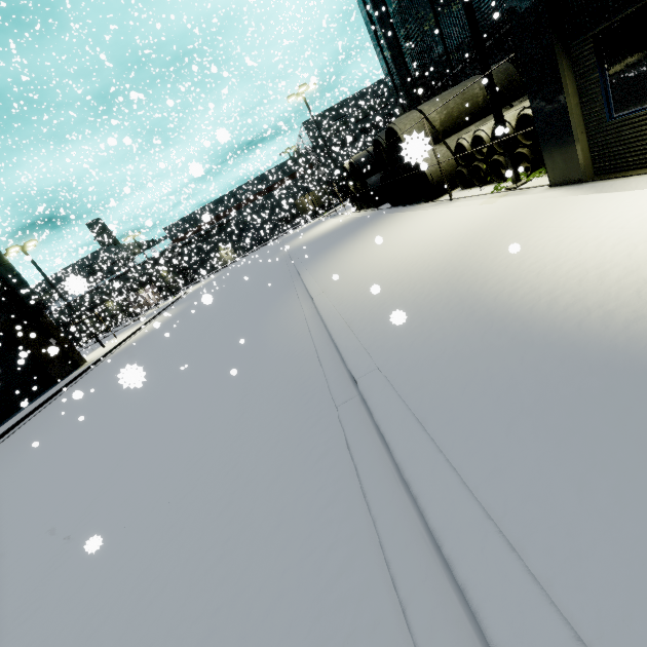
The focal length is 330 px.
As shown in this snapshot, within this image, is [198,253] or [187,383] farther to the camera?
[198,253]

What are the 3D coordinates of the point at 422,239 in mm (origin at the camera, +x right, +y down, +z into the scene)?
(2675, -2263, 8859)

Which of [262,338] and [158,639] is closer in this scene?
[158,639]

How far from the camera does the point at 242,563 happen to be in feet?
9.87

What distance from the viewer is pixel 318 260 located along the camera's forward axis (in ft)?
46.8

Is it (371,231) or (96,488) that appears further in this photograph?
(371,231)

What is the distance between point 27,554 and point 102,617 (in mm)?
3006

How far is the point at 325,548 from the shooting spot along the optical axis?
2749 millimetres

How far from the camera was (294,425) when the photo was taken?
15.0 feet

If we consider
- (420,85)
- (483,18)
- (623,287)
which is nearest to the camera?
(623,287)

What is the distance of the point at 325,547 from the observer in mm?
2757

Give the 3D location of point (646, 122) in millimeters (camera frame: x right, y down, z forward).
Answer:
(5631, -3503, 5702)

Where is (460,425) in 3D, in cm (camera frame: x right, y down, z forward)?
(119, 88, 284)

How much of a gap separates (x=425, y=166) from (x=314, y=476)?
4.49m

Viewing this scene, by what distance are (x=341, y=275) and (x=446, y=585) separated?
27.2 ft

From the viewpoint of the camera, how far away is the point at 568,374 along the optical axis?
2.75 meters

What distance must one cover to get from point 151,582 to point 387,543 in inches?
102

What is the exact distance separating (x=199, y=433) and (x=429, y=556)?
4.59 metres

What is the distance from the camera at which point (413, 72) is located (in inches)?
959

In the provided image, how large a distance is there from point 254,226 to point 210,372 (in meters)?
59.3

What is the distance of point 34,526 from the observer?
5.77 m

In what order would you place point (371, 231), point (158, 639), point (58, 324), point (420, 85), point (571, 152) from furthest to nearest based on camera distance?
point (58, 324)
point (420, 85)
point (371, 231)
point (571, 152)
point (158, 639)

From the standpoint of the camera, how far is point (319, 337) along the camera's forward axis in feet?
22.2
